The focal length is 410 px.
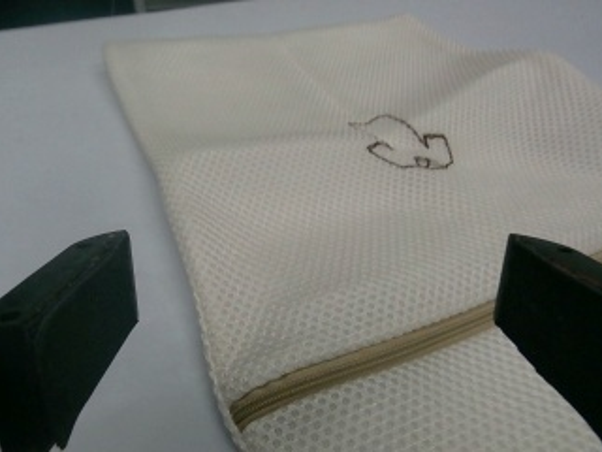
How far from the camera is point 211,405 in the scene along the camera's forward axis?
0.155 metres

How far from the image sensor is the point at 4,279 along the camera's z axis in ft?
0.593

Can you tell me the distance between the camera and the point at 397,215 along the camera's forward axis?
230mm

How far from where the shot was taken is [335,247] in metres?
0.211
